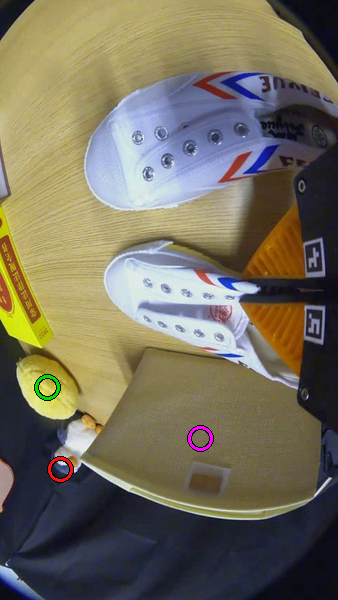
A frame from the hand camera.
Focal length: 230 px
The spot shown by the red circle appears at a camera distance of 49.3 cm.
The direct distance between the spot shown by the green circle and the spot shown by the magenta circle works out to 38.5 cm.
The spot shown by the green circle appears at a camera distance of 39.5 cm.
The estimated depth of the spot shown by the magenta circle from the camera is 18.5 cm.
